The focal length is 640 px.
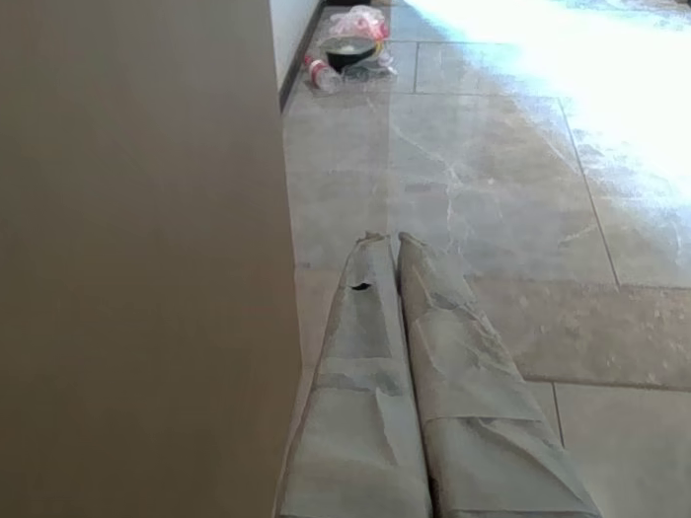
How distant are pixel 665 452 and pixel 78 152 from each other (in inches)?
35.48

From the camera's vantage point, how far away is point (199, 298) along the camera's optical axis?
0.521 metres

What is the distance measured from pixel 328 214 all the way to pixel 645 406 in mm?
725

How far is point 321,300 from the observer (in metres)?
1.181

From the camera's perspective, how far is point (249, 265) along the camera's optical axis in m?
0.682

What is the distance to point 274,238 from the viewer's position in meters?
0.812

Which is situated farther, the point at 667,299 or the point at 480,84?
the point at 480,84

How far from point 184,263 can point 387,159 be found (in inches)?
45.57

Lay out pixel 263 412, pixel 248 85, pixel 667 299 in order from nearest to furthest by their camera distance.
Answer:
pixel 248 85
pixel 263 412
pixel 667 299

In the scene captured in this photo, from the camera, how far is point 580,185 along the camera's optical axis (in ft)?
4.835

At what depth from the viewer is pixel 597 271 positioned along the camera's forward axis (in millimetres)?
1231

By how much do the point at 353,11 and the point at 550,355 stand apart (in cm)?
142.6

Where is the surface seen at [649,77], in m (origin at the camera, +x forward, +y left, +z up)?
(1.938, -0.899, 0.537)

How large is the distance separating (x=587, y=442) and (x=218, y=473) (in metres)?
0.585

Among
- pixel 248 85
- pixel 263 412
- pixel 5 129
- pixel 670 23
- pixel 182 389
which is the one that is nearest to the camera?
pixel 5 129

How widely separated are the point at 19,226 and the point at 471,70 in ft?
6.236

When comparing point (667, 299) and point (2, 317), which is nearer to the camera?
point (2, 317)

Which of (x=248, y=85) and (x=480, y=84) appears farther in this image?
(x=480, y=84)

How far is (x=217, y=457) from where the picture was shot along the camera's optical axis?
581 mm

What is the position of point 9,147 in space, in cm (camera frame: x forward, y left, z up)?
(26.2, 13.7, 4.5)

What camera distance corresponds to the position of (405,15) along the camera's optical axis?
2420 millimetres

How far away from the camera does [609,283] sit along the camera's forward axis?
3.952 ft

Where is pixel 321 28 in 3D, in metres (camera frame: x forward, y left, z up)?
(2.324, 0.088, 0.819)
